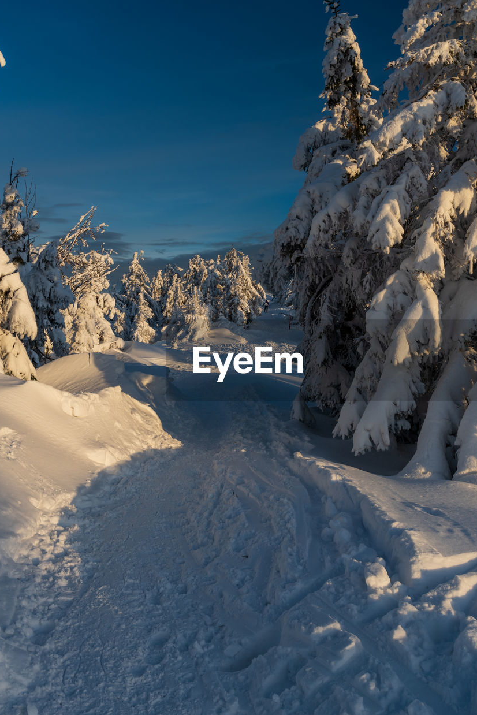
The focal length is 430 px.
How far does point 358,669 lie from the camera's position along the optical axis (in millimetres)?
3243

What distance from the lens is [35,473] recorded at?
7093 millimetres

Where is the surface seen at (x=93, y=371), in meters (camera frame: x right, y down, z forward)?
(-5.03, 0.49, 14.91)

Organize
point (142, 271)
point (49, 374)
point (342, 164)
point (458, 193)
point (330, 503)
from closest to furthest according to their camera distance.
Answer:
point (330, 503)
point (458, 193)
point (342, 164)
point (49, 374)
point (142, 271)

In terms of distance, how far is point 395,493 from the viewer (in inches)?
234

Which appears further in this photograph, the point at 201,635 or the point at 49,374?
the point at 49,374

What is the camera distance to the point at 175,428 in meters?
13.4

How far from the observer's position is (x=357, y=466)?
959cm

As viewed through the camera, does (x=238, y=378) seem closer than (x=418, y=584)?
No

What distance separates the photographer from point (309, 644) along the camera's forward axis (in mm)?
3590

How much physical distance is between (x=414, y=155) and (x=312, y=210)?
11.6ft

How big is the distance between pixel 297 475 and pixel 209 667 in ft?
13.7

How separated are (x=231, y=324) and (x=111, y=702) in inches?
1594

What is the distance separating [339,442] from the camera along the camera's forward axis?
11.2 metres

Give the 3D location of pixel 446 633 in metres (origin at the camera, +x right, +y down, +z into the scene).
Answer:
(1.67, 2.21, 3.42)

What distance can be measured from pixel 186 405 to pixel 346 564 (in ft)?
41.3

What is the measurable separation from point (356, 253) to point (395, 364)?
12.6 ft

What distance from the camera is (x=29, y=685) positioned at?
3.40 m

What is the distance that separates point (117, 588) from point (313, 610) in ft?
7.46

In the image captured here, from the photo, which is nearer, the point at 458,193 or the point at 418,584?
the point at 418,584

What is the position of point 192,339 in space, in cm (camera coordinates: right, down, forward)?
(-415, -162, 3831)

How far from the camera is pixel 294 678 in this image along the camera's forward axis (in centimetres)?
340

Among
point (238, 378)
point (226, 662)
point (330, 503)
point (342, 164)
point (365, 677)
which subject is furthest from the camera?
point (238, 378)
